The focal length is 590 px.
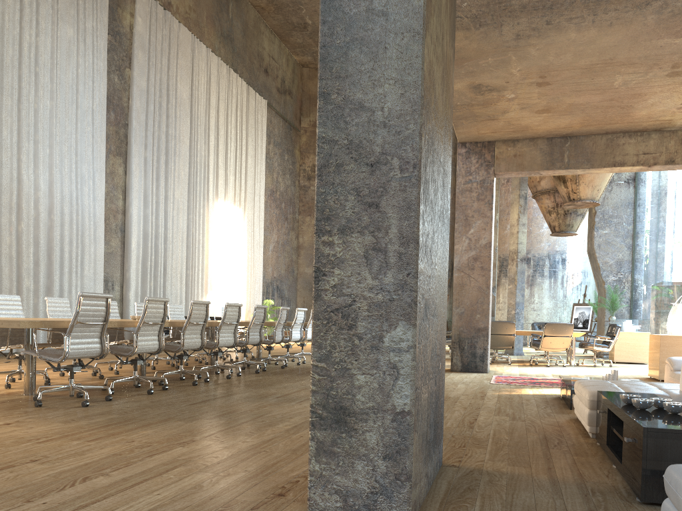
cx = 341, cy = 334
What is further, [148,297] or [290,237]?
[290,237]

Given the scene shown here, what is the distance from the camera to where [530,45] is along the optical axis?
633 centimetres

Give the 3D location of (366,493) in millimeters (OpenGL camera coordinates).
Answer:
(106, -658, -2422)

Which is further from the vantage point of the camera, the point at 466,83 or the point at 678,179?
the point at 678,179

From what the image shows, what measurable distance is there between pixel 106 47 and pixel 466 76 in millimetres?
9434

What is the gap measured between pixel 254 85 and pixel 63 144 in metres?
10.3

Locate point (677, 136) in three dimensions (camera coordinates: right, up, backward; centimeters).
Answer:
(512, 302, -890)

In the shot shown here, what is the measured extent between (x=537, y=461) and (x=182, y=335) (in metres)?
4.62

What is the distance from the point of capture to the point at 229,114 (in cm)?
1841

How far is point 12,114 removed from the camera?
417 inches

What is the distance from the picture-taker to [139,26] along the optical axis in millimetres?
14008

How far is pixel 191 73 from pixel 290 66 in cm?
850

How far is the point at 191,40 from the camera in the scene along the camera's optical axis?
16.2 m

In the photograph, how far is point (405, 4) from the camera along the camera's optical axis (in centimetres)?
234

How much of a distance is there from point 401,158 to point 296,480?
5.50 feet

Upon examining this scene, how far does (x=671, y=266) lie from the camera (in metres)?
25.3

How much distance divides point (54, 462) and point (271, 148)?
20.4 metres

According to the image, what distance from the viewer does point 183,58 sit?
52.0 ft

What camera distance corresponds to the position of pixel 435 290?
288 cm

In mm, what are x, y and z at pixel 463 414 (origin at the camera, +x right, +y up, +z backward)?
(1116, -728, -5344)

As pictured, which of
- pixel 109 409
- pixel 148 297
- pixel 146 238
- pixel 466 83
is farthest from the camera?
pixel 146 238

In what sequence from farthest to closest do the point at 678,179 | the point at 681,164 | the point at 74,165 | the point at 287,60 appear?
the point at 287,60, the point at 678,179, the point at 74,165, the point at 681,164

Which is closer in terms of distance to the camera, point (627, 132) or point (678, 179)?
point (627, 132)
